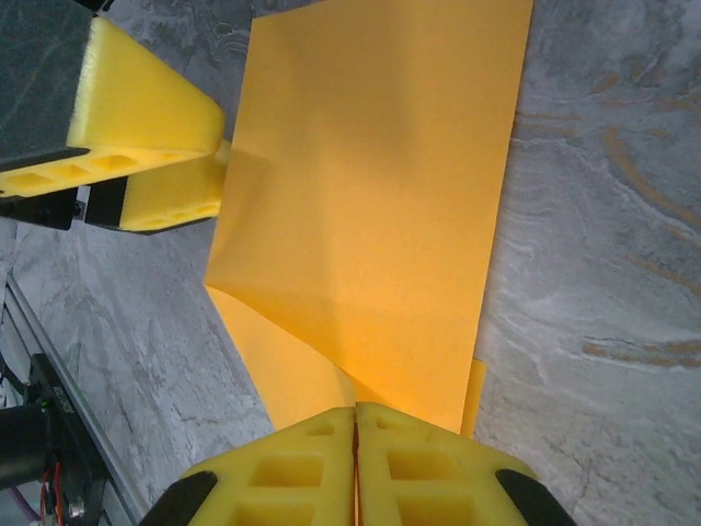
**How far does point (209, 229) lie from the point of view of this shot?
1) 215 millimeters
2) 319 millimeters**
1

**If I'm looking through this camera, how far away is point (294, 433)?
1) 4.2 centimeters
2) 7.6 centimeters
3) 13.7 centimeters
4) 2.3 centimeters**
2

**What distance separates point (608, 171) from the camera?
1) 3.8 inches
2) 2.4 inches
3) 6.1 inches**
1

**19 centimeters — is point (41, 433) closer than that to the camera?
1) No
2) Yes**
1

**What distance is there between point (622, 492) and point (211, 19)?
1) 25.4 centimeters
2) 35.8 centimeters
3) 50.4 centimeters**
1

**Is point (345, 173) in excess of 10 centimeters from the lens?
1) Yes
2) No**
1

